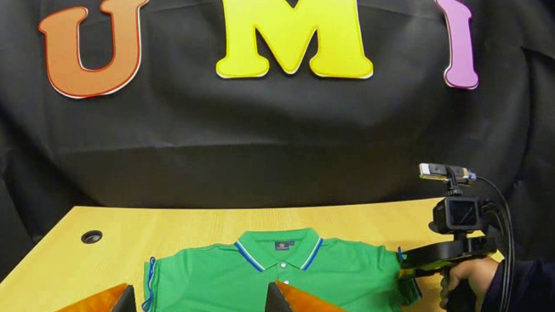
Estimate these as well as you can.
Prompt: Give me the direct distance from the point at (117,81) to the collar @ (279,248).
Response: 56.2 centimetres

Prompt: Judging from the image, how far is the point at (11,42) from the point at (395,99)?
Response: 100.4 centimetres

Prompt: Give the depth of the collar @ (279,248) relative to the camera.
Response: 50.9 centimetres

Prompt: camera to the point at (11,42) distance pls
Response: 40.3 centimetres

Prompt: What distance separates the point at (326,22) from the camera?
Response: 54.6 centimetres

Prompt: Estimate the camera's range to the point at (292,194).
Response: 66.9 centimetres

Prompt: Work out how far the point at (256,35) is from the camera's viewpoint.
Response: 55.0 centimetres

